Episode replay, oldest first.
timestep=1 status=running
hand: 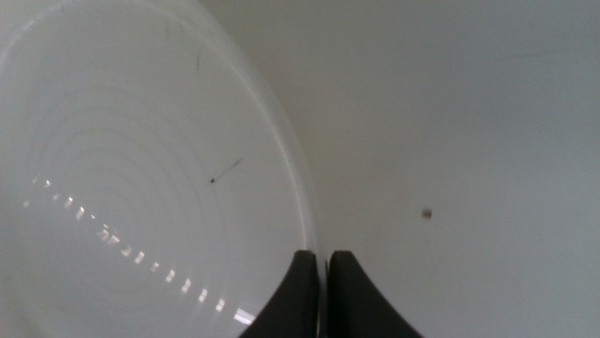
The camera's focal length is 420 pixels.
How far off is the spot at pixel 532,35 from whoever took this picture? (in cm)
about 12.6 cm
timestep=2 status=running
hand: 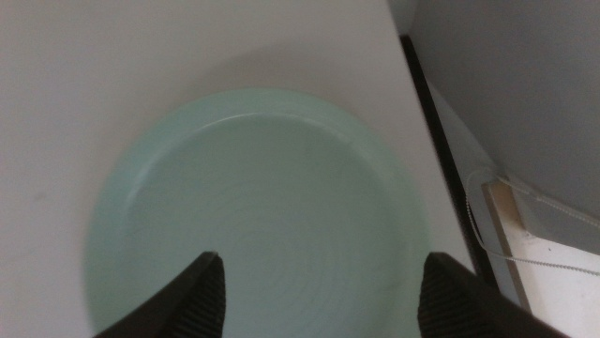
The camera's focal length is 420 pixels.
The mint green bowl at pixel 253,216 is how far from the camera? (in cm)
about 23.7 cm
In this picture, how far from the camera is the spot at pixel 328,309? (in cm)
about 22.8 cm
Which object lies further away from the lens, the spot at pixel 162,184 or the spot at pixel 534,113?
the spot at pixel 534,113
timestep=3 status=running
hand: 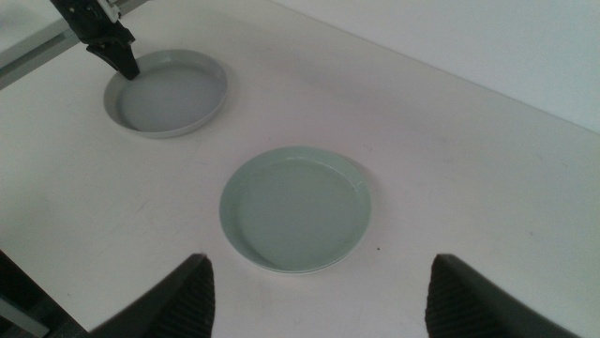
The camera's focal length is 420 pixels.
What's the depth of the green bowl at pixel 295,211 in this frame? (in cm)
about 52.3 cm
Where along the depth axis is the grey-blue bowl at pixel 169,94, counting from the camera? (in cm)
about 66.7 cm
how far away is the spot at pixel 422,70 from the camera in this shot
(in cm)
about 67.8 cm
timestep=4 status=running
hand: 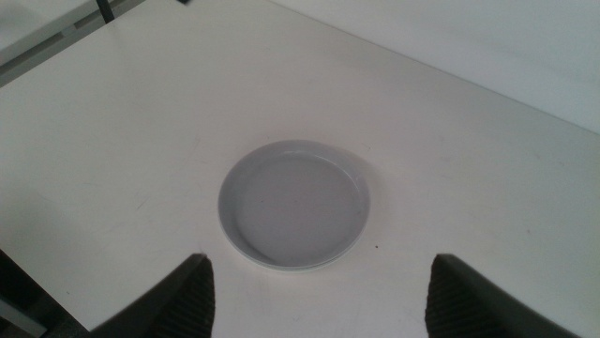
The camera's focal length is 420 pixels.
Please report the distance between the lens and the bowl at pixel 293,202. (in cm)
about 53.1 cm
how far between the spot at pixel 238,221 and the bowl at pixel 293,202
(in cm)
about 7.2 cm
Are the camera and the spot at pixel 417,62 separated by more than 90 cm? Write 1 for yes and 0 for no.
0
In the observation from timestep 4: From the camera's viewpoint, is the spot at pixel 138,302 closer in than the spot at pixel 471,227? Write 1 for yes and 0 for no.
1
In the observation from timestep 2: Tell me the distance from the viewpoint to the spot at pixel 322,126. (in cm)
about 23.5 cm
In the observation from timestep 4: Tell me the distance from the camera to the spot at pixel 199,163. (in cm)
about 57.9 cm
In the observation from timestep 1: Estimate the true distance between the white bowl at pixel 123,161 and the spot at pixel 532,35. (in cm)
about 14.4 cm
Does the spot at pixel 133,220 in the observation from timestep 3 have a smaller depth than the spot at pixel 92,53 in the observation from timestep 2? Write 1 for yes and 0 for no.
0
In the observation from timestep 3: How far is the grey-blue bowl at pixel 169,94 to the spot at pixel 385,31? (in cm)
about 37.4 cm
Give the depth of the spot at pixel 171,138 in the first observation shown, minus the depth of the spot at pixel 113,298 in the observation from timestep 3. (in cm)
-31.4 cm
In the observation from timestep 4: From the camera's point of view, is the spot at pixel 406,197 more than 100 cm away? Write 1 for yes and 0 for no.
0
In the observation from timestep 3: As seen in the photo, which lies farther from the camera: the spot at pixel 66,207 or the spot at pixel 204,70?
the spot at pixel 204,70
